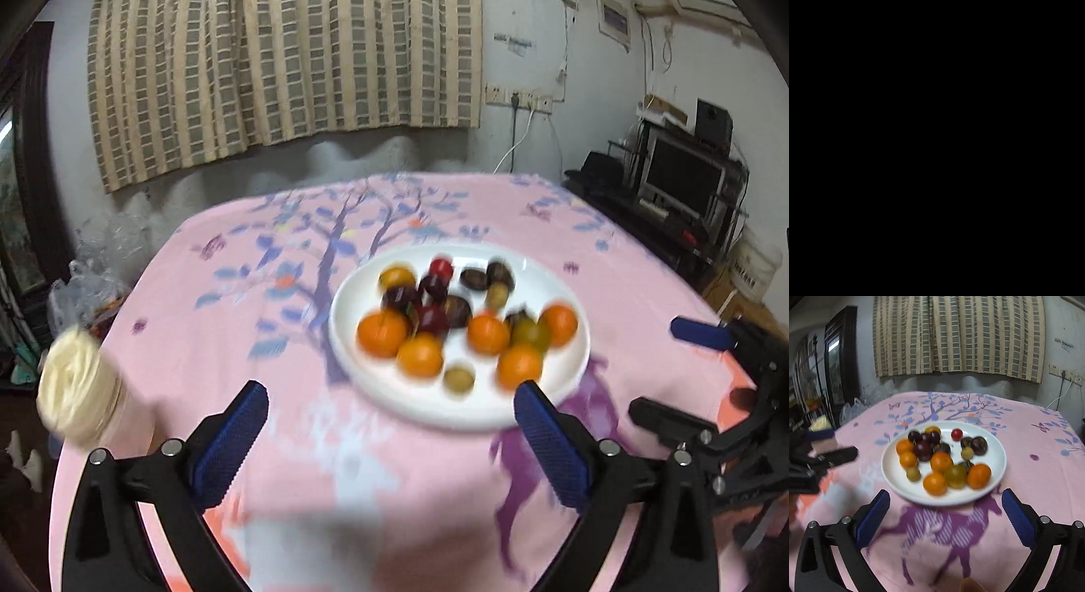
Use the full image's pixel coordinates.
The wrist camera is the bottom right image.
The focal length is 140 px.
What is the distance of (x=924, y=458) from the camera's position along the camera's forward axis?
28.7 cm

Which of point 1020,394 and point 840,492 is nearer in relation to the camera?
point 840,492

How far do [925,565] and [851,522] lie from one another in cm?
14.1

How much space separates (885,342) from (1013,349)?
3.464 ft

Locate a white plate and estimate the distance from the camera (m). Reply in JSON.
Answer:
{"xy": [993, 453], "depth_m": 0.289}

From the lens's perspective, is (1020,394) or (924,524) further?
(1020,394)

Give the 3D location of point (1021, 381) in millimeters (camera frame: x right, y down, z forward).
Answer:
(627, -481, 845)

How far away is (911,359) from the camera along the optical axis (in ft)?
3.04

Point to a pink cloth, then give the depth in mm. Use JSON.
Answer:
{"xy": [1048, 469], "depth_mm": 240}

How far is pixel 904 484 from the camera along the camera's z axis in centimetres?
24.9

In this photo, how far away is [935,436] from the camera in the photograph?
0.977 feet

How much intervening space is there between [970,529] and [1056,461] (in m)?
0.27

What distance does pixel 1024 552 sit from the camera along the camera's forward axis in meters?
0.12

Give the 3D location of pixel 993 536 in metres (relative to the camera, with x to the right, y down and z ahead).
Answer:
(0.081, 0.133, 0.158)

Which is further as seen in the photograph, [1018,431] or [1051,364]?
[1051,364]

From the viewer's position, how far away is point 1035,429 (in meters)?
0.39

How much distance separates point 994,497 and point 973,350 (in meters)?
1.00

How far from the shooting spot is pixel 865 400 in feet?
4.48

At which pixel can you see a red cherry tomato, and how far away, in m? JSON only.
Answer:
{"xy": [956, 434], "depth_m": 0.343}

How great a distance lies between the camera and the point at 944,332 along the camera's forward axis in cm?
72.8
